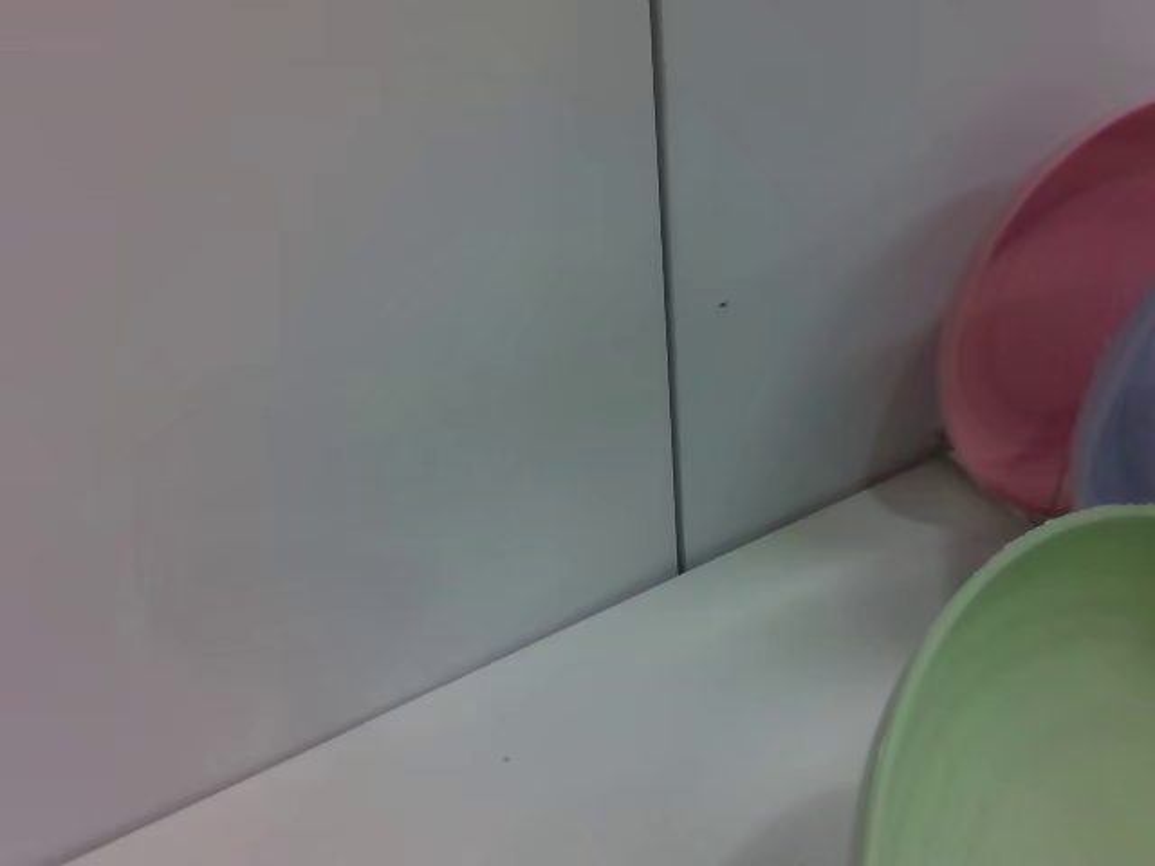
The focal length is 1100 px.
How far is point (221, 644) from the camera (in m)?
0.42
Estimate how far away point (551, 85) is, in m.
0.38
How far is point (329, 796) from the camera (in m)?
0.45
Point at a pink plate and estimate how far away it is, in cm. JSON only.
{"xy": [1047, 341], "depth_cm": 51.9}
